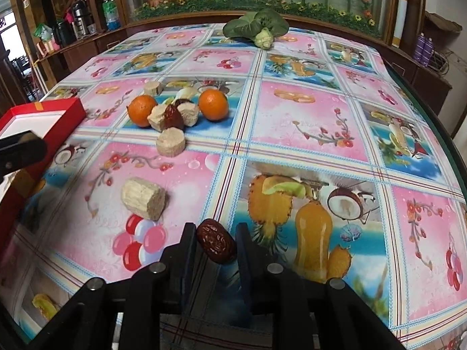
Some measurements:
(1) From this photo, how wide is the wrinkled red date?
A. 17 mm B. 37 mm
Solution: A. 17 mm
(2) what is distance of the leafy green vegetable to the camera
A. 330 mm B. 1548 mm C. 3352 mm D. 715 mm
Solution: A. 330 mm
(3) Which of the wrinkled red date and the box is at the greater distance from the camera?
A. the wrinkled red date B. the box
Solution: B. the box
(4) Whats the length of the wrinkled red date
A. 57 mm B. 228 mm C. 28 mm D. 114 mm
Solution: C. 28 mm
